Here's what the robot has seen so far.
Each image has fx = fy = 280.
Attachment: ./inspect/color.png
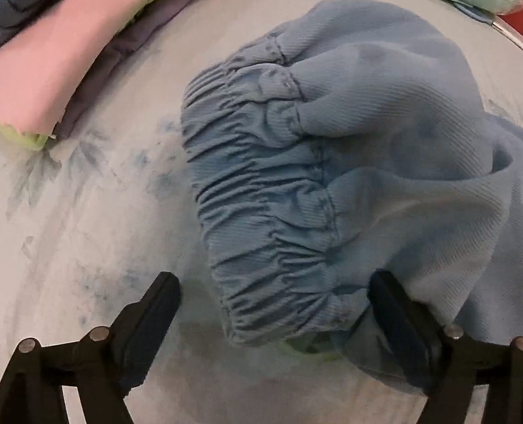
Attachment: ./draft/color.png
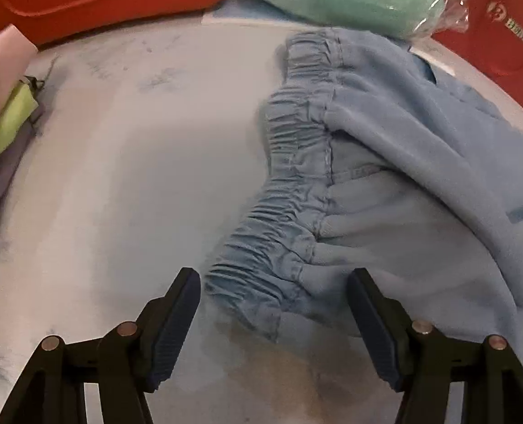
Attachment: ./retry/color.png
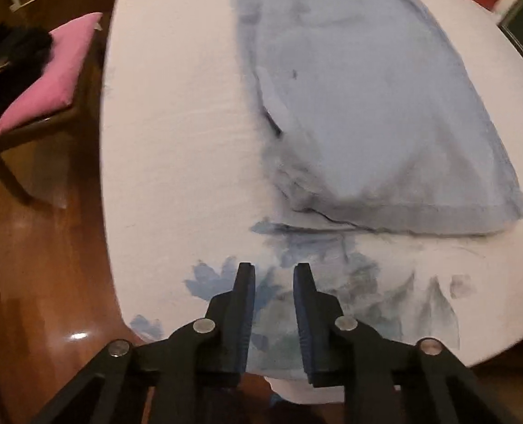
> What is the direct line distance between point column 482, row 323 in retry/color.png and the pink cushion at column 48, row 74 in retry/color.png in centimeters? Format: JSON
{"value_cm": 85.0}
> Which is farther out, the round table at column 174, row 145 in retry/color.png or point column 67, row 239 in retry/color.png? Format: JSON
{"value": "point column 67, row 239 in retry/color.png"}
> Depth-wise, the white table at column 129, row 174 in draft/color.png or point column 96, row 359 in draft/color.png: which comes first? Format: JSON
{"value": "point column 96, row 359 in draft/color.png"}
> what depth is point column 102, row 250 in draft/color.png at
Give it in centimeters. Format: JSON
{"value_cm": 15.4}
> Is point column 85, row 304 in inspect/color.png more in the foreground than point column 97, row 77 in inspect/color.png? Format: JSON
{"value": true}
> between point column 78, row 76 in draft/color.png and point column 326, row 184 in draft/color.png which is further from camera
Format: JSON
{"value": "point column 78, row 76 in draft/color.png"}
